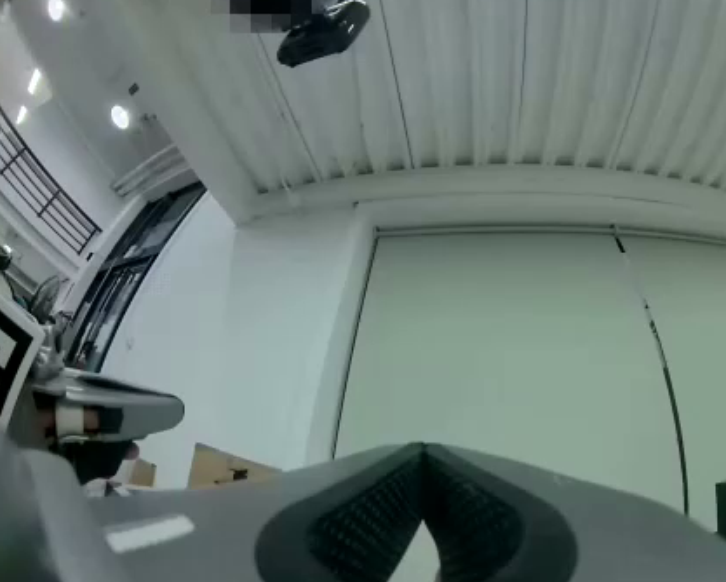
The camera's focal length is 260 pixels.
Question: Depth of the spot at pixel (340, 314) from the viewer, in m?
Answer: 1.376 metres

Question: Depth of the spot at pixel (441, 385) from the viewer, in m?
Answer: 1.139 metres

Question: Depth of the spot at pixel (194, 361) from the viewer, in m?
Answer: 1.549 metres

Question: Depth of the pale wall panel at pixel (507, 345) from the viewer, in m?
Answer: 1.126 metres

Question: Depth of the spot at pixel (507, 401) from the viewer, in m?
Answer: 0.982 metres

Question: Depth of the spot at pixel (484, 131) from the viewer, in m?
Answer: 1.380 metres

